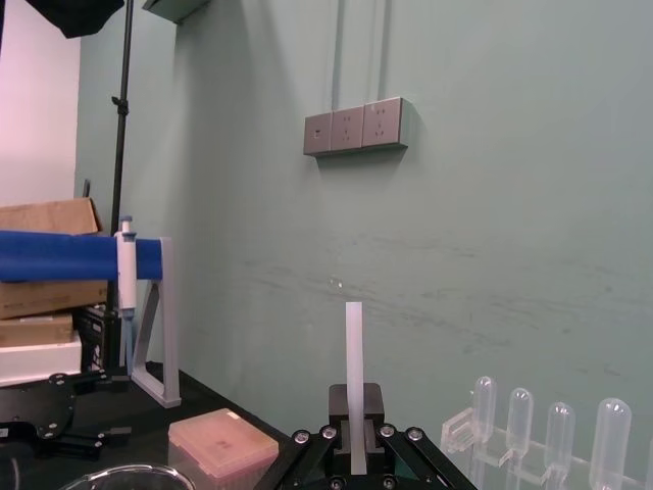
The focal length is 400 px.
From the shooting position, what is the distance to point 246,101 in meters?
1.176

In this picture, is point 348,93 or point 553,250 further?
point 348,93

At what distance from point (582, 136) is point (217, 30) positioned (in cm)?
117.0

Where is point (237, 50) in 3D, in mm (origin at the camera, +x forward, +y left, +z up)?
(1216, 284, 613)

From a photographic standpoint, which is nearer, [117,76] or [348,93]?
[348,93]

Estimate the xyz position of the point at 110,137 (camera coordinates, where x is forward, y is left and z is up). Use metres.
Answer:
(2.068, 1.140, 0.593)

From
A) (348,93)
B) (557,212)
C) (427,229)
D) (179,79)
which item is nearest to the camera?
(557,212)

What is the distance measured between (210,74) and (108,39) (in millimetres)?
1254

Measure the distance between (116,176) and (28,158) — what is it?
168.6cm

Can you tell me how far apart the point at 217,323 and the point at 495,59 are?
1000 millimetres

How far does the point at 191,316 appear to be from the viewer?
4.436 feet

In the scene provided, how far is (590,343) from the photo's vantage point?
0.565 meters

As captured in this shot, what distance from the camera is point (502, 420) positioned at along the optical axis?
645mm

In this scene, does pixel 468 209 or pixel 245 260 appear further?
pixel 245 260

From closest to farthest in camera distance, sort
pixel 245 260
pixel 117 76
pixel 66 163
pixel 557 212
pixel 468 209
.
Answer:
pixel 557 212, pixel 468 209, pixel 245 260, pixel 117 76, pixel 66 163

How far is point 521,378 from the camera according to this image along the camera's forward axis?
0.627m

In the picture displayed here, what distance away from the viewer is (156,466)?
30.0cm

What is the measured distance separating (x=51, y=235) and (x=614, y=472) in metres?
0.673

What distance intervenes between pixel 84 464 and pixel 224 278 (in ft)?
2.450

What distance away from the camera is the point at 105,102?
2129 millimetres

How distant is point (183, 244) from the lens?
141.1 centimetres

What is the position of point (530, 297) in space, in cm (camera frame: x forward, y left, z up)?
(62.2, -31.0, -7.2)

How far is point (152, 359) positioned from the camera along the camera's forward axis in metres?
1.477
